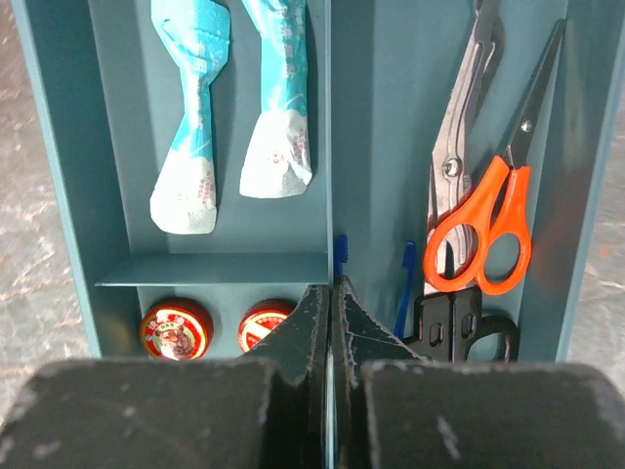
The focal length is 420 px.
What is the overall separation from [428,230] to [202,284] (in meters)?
0.078

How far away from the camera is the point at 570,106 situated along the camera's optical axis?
0.127 m

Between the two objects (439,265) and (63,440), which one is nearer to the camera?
(63,440)

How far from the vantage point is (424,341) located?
0.155 m

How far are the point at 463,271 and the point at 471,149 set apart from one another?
44 millimetres

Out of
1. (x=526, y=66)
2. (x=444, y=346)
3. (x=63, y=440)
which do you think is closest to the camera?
(x=63, y=440)

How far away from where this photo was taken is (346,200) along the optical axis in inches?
5.80

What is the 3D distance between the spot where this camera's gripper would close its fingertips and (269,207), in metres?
0.034

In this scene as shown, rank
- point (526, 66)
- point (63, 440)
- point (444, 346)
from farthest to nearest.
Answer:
1. point (444, 346)
2. point (526, 66)
3. point (63, 440)

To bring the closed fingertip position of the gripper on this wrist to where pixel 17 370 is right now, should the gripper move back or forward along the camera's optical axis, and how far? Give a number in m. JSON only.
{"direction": "forward", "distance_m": 0.125}

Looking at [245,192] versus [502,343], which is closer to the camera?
[245,192]

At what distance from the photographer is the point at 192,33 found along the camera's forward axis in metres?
0.128

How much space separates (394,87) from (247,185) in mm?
58

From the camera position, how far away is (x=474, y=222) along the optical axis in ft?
0.474

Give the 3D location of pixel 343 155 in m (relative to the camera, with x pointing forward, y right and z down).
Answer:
(0.144, 0.011, -0.027)

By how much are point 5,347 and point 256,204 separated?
22.9 cm

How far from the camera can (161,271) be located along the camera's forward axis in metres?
0.143

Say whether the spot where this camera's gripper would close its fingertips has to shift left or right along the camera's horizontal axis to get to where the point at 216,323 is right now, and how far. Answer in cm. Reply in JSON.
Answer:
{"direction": "left", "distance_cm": 4.4}

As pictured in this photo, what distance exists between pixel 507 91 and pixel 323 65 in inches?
2.44

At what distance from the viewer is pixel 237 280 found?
13.5 centimetres

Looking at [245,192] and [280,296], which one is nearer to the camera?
[245,192]

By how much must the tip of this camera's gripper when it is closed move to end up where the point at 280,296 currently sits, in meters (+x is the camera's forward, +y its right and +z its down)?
(0.010, -0.019, 0.006)

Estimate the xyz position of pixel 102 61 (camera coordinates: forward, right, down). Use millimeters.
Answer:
(134, -65, -54)

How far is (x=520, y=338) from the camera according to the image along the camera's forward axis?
0.529ft

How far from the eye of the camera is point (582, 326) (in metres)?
0.210

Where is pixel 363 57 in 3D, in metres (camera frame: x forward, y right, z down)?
(0.136, 0.017, -0.057)
